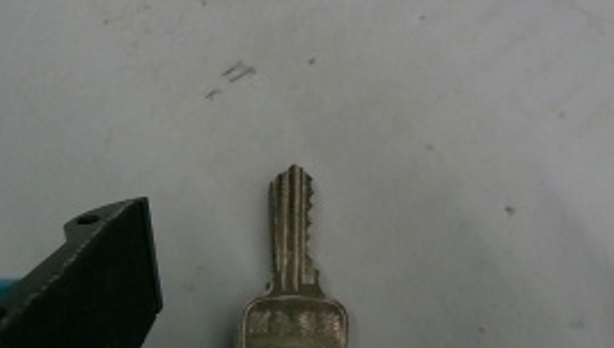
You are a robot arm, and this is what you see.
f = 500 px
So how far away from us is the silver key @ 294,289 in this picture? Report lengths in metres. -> 0.113
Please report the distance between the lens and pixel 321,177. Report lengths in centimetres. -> 13.2
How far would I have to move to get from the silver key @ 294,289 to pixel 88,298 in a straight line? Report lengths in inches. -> 2.0
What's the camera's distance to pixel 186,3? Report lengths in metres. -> 0.154
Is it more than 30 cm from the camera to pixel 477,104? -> no
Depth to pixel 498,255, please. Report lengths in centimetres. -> 12.5
